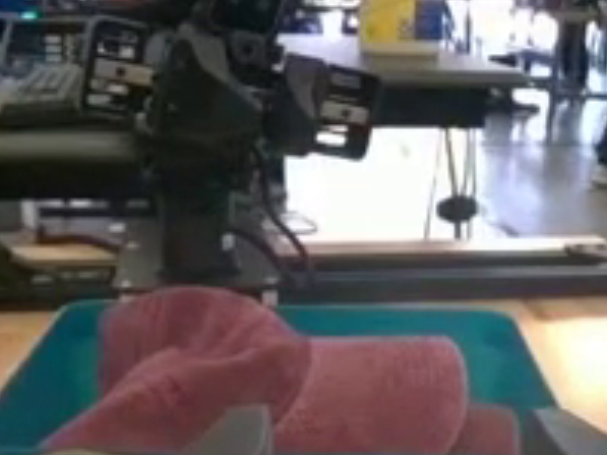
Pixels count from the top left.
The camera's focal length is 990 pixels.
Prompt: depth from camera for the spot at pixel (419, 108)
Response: Looking through the camera, the spot at pixel (419, 108) is about 109.7 centimeters away.

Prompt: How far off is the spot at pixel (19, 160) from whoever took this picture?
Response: The z-distance from the camera to the spot at pixel (19, 160) is 103.0 centimeters.

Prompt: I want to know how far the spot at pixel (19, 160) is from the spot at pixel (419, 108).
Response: distance from the spot at pixel (19, 160) to the spot at pixel (419, 108) is roughly 43.2 centimeters

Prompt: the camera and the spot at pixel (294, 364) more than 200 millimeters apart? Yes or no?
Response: Yes.

